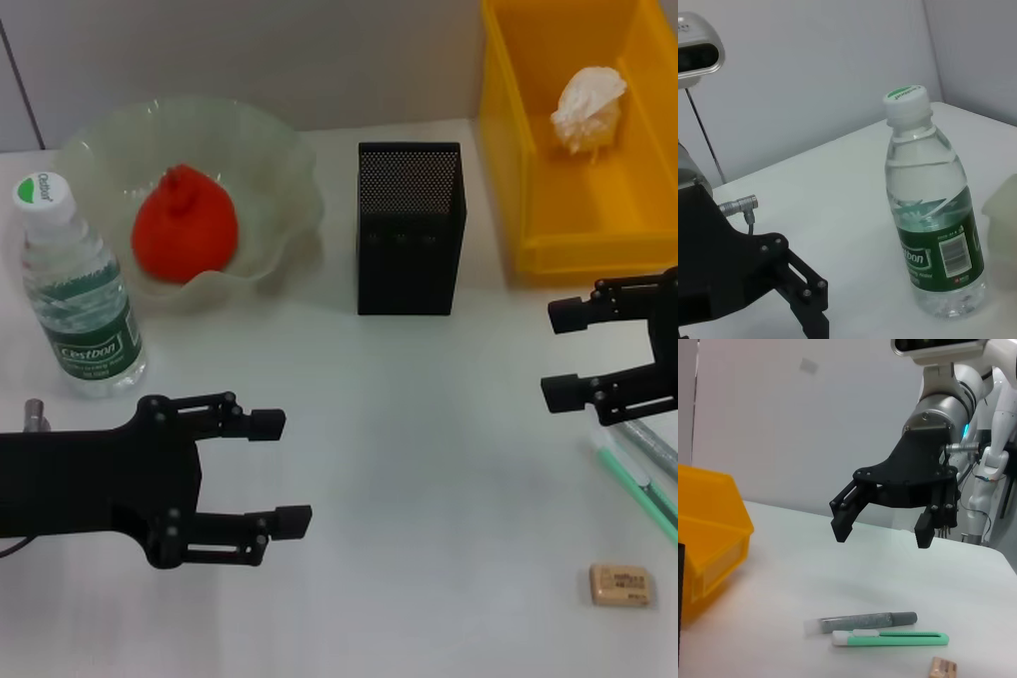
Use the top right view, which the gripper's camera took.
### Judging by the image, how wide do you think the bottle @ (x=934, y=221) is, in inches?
Approximately 2.4 inches.

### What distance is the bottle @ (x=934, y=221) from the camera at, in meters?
Approximately 0.446 meters.

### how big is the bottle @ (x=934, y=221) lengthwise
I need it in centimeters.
Approximately 18.2 centimeters.

